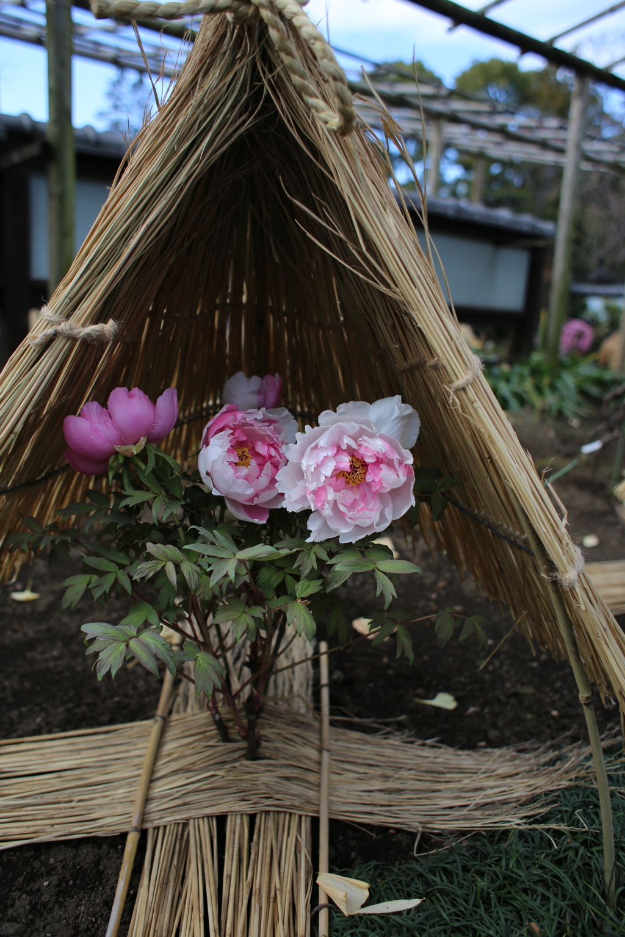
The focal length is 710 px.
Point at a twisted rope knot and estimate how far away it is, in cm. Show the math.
Position in the image: (74, 330)
Edge pixels: (29, 337), (117, 330)
Apparent size = sqrt((117 - 29)**2 + (337 - 330)**2) = 88 px
Real size ~ 9.0 cm
Depth = focal length * real size / apparent size = 710 * 9.0 / 88 = 72.6 cm
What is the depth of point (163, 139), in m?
0.734
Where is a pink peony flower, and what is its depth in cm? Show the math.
Position in the image: (353, 470)
Edge pixels: (308, 541), (408, 405)
Apparent size = sqrt((408 - 308)**2 + (541 - 405)**2) = 169 px
Real size ~ 16.9 cm
Depth = focal length * real size / apparent size = 710 * 16.9 / 169 = 71.0 cm
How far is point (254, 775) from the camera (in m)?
0.909
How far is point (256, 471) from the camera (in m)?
0.771
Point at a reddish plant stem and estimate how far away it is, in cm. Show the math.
Position in the image: (223, 681)
Edge pixels: (191, 593), (243, 737)
Apparent size = sqrt((243 - 191)**2 + (737 - 593)**2) = 153 px
Real size ~ 18.8 cm
Depth = focal length * real size / apparent size = 710 * 18.8 / 153 = 87.2 cm
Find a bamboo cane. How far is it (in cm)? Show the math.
Position in the image: (586, 713)
Edge pixels: (519, 505), (612, 907)
Apparent size = sqrt((612 - 519)**2 + (907 - 505)**2) = 413 px
Real size ~ 40.9 cm
Depth = focal length * real size / apparent size = 710 * 40.9 / 413 = 70.3 cm
